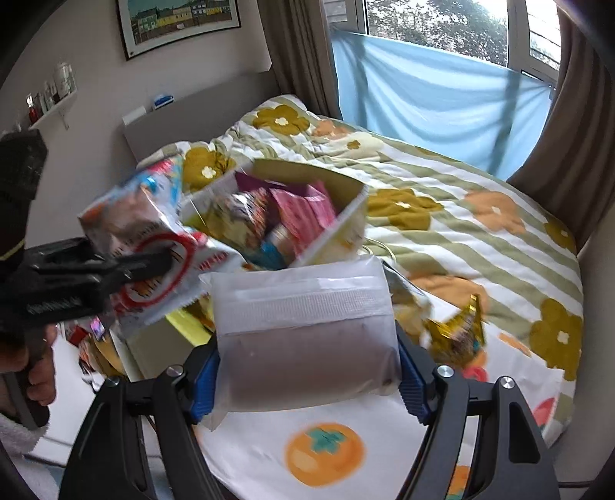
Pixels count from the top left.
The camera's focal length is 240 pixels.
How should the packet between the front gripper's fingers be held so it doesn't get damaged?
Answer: Gently, without squeezing hard.
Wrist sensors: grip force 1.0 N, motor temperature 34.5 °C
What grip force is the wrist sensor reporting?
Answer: The grip force is 1.0 N.
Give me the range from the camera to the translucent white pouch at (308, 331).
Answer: 8.7 cm.
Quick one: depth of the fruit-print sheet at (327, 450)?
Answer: 21.7 cm.
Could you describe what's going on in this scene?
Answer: A gripper is holding a whitish, see-through packet above a surface covered with a fruit-print sheet, while another gripper on the left holds a shiny printed packet near an open box of colourful wrapped items. Behind them is a bed with a striped, flowered cover, next to a window partly covered by blue cloth. A framed picture hangs on the wall.
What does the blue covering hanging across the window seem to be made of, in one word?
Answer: Fabric
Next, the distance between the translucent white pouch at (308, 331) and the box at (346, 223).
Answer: 21.3 cm.
